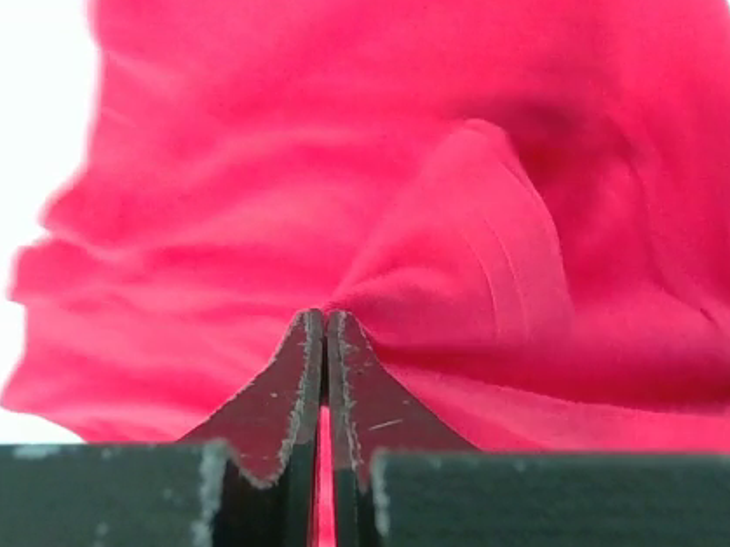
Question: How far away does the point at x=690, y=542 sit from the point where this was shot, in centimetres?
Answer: 3.3 centimetres.

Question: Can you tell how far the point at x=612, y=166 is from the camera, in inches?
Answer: 10.9 inches.

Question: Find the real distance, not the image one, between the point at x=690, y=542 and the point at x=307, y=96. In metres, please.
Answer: 0.315 metres.

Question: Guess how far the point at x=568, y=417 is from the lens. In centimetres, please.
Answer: 26.7 centimetres.

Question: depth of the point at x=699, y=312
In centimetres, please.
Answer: 26.1 centimetres.

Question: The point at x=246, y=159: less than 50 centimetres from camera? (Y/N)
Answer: Y.

